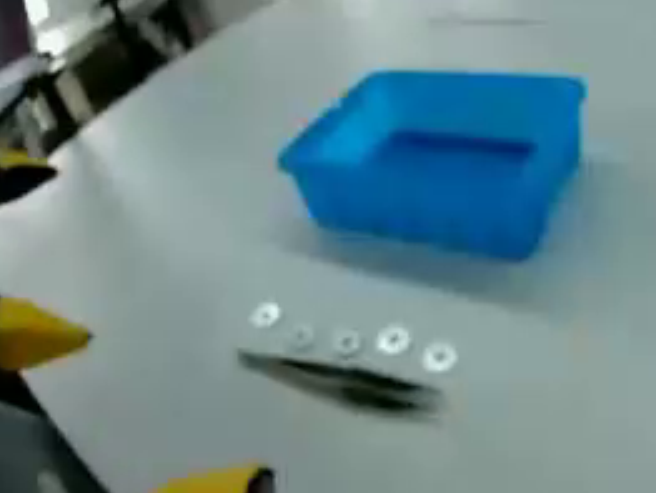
Assess if pixel (574, 391) is at a larger distance from the camera than pixel (281, 291). Answer: no
How much deeper does pixel (151, 211) sit in the image than pixel (484, 133)? In mm, please. Answer: about 114 mm
Checking: how far is pixel (654, 106) from my camera right now? In mm, please. Answer: about 335 mm
How far back from the lens is pixel (88, 286)? In mm, please. Answer: about 422 mm
How much distance separates the camera from pixel (476, 354)? In mm, please. Answer: about 244 mm
Say how far pixel (151, 211) is from pixel (476, 354). In mm, please. Answer: about 337 mm
